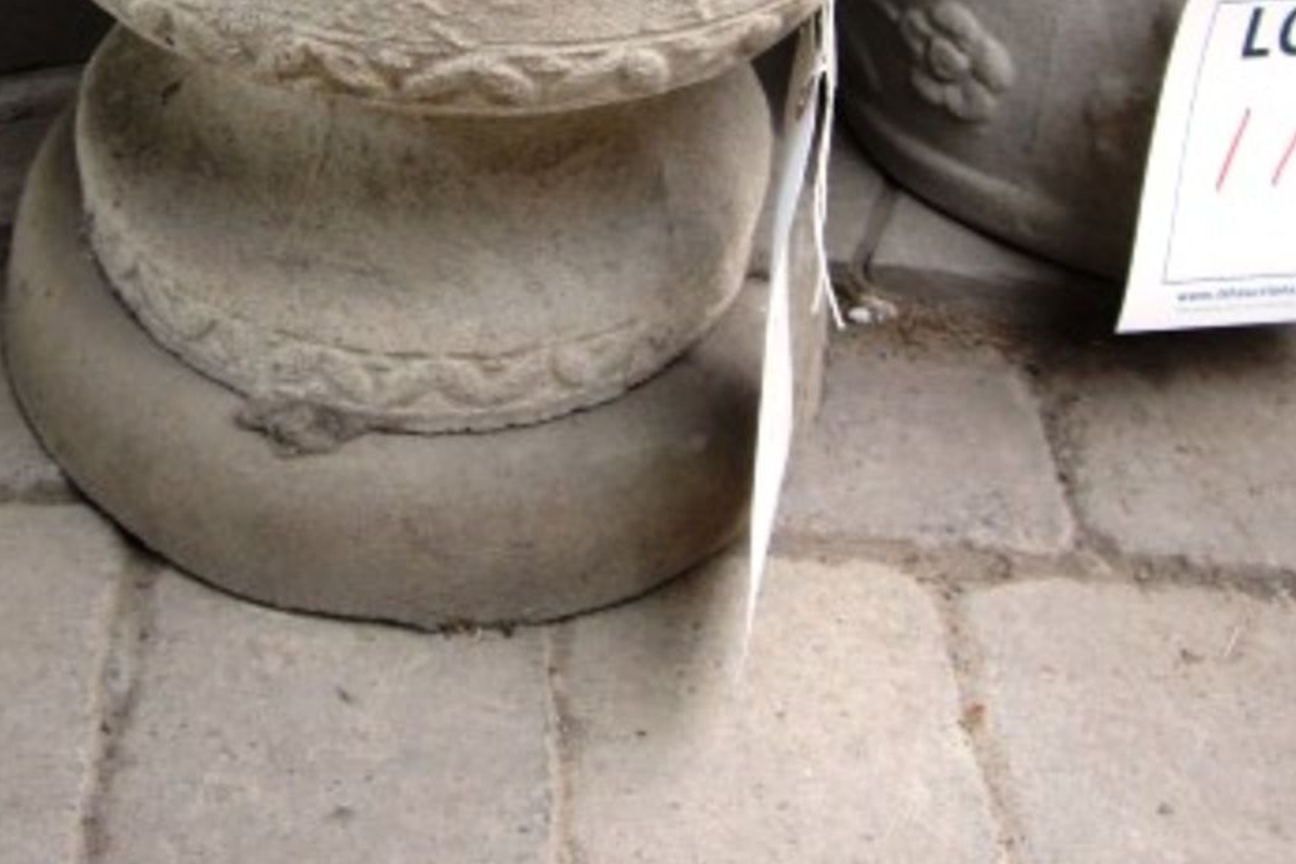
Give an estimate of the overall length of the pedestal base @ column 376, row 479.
24.5 cm
